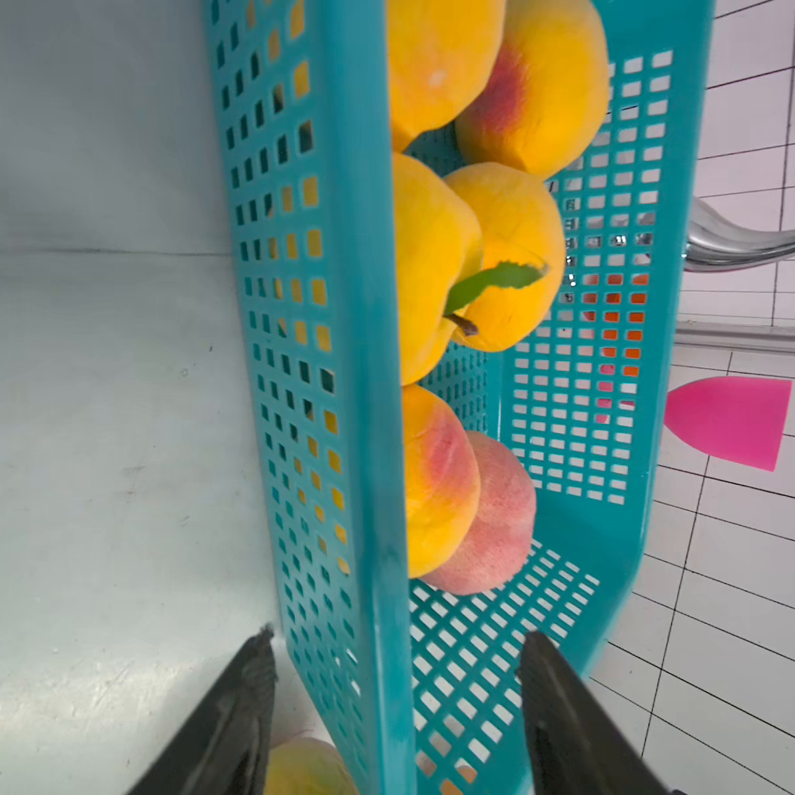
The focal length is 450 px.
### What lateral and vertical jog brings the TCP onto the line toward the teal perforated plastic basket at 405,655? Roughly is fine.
Right by 5 millimeters; down by 15 millimeters

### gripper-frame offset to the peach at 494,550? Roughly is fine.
Right by 53 millimeters; down by 69 millimeters; forward by 97 millimeters

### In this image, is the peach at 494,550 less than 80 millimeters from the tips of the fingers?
No

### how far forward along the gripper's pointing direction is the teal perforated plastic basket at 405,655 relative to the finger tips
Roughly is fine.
About 9 millimeters

